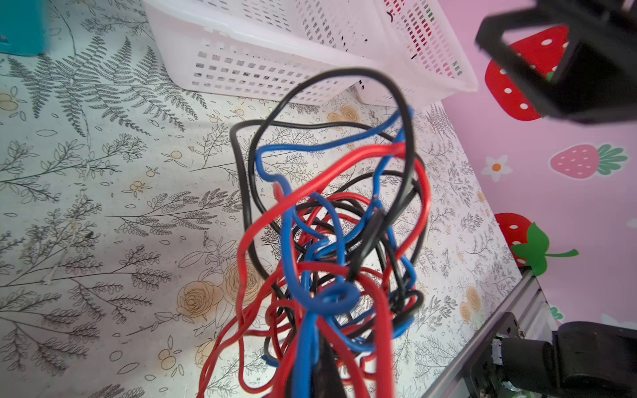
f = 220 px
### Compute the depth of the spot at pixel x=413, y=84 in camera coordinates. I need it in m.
0.338 m

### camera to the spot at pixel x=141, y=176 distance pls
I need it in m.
0.187 m

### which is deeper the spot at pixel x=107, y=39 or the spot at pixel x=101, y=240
the spot at pixel x=107, y=39

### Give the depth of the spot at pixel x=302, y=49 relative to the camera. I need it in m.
0.178 m

